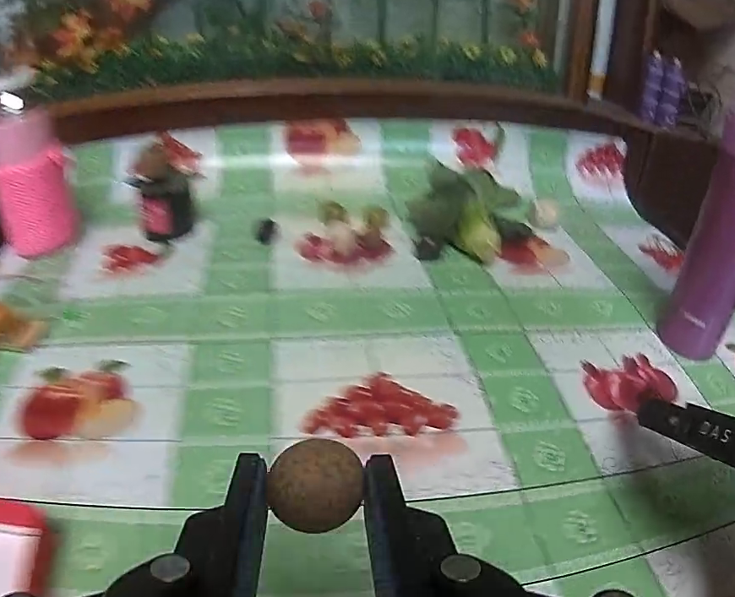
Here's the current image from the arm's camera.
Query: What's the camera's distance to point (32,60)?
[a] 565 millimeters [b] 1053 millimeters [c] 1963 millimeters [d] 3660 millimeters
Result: b
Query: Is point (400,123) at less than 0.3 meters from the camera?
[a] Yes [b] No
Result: b
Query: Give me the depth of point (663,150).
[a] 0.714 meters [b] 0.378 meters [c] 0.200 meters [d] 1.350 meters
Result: d
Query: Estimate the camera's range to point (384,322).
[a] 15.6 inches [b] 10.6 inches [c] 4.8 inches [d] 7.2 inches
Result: a
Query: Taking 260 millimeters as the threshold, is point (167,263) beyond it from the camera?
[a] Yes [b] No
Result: a
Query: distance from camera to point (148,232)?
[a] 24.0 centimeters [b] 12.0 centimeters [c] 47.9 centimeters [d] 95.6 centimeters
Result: c
